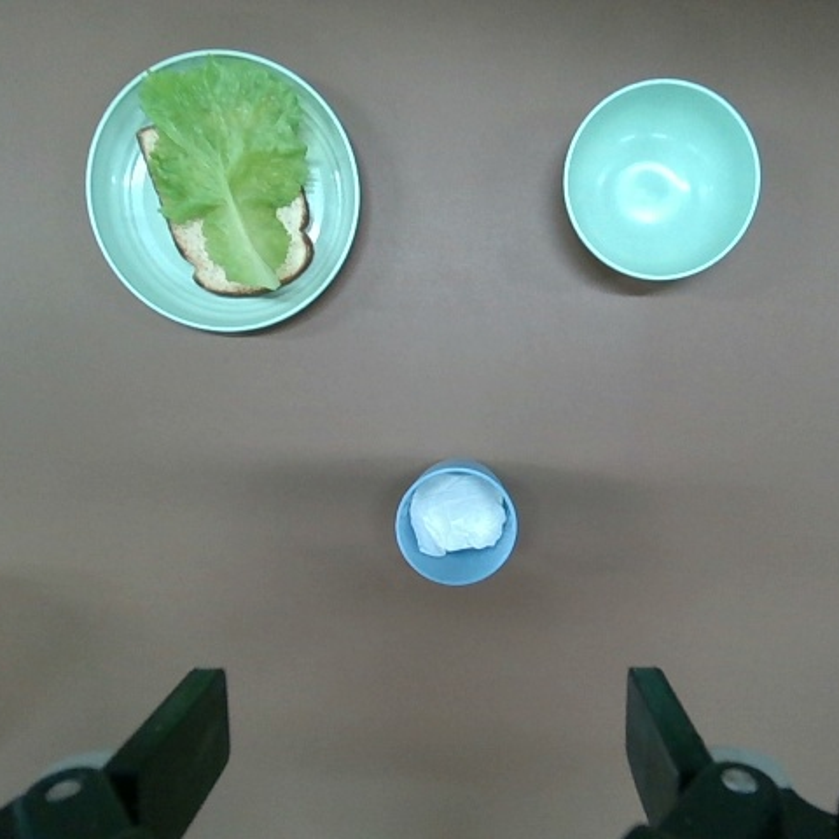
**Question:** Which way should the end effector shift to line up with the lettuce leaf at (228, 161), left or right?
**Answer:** left

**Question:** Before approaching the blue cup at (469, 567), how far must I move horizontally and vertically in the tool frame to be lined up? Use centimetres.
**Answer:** right 0.8 cm, then down 6.4 cm

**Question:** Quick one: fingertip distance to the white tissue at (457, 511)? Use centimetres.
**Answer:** 32.0 cm

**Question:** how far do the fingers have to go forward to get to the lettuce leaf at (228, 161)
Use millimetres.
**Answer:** 333 mm

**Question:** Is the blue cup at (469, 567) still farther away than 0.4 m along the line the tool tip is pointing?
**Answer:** no

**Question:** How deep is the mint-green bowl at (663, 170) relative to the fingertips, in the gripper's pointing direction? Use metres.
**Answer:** 0.355 m

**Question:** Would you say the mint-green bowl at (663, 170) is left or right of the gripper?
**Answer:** right

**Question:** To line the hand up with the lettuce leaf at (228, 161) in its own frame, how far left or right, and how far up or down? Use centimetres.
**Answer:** left 16.3 cm, then up 22.2 cm

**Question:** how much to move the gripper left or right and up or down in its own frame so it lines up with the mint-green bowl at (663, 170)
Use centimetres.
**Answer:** right 15.1 cm, then up 22.2 cm

